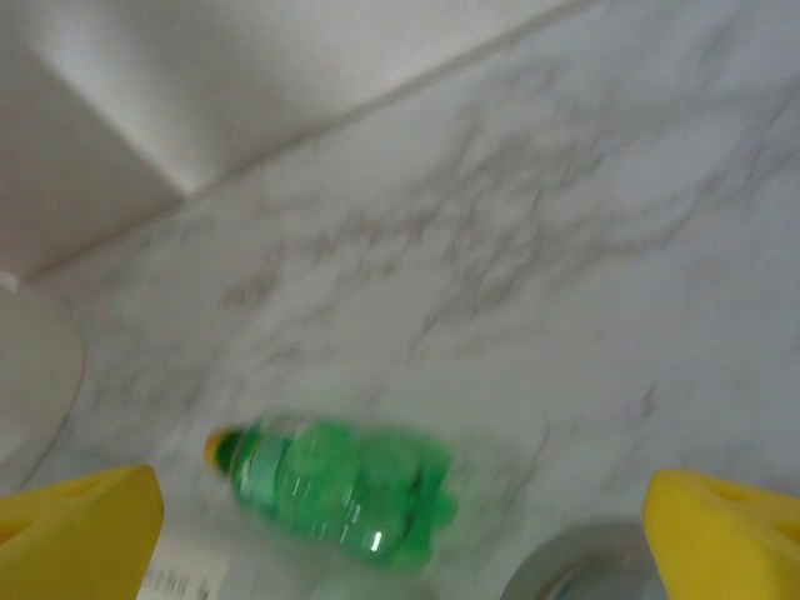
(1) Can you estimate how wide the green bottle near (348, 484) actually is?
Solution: About 2.1 in.
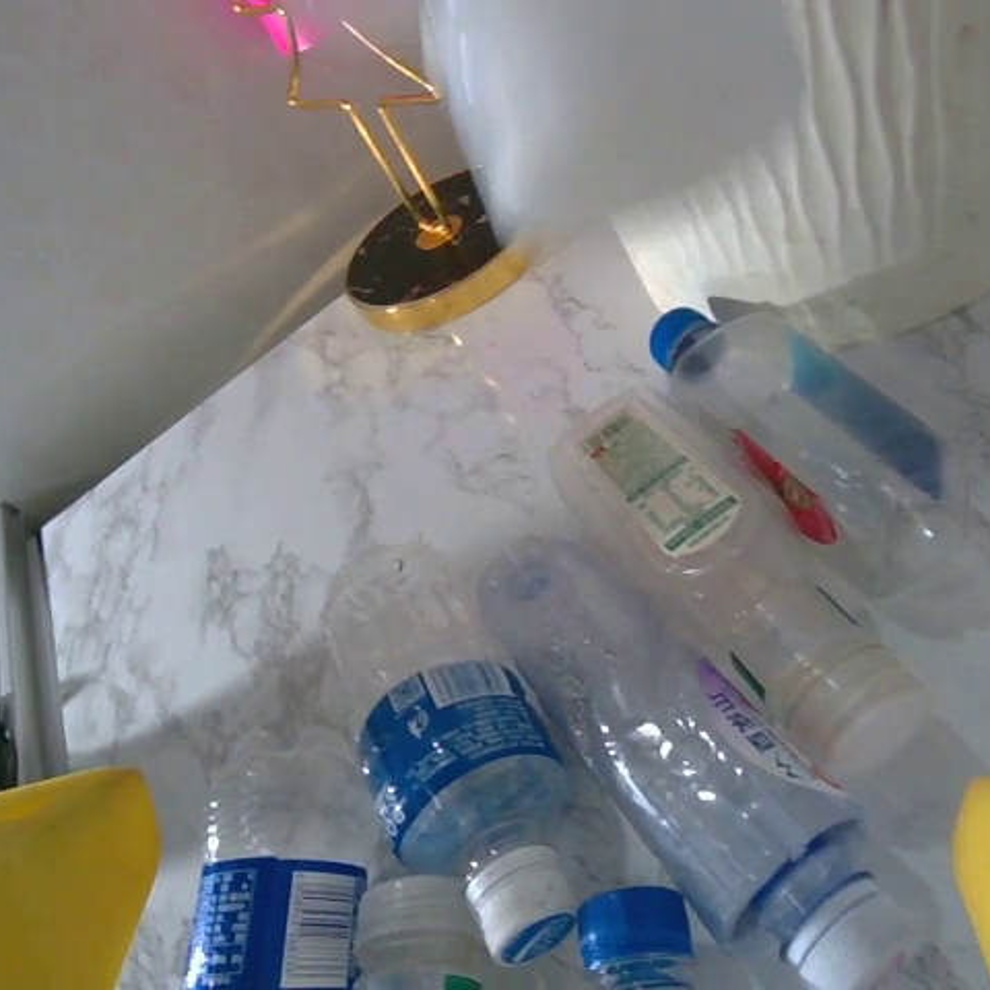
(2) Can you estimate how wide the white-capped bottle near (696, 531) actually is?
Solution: About 1.8 in.
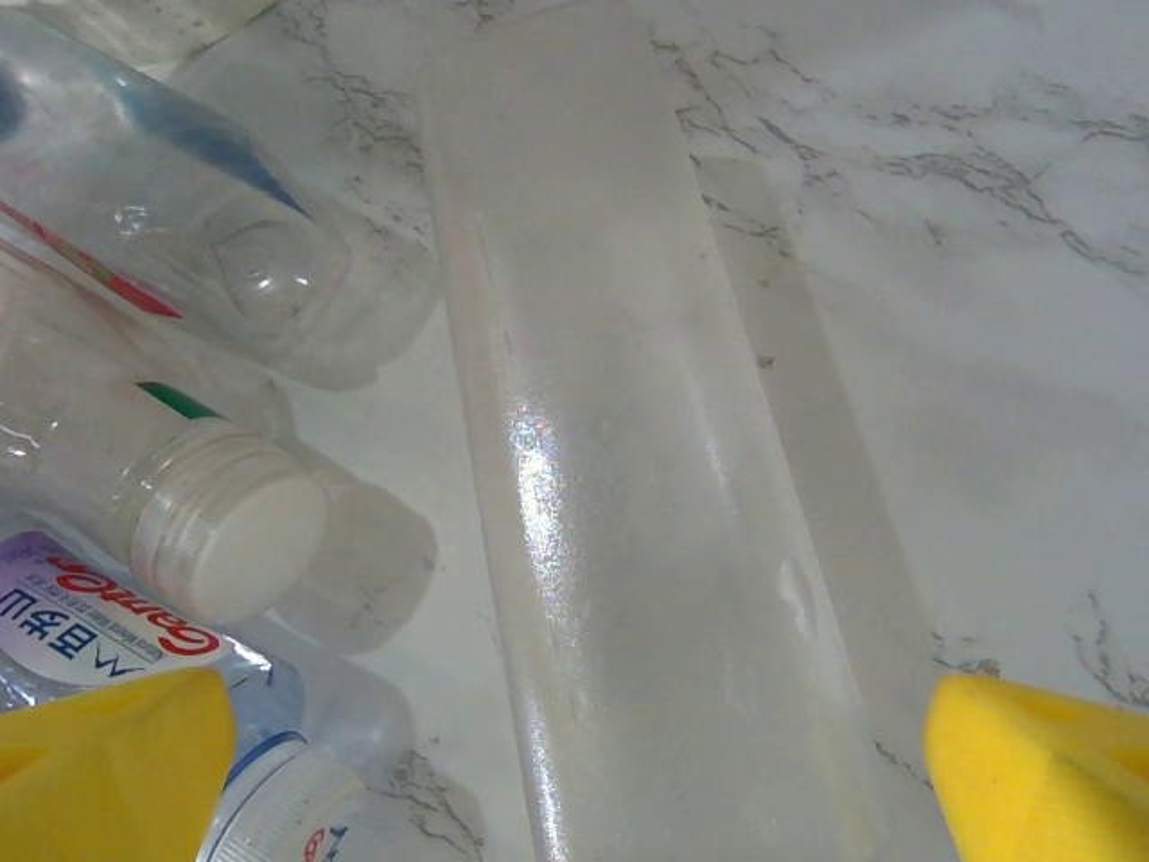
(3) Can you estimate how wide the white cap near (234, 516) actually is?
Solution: About 1.6 in.
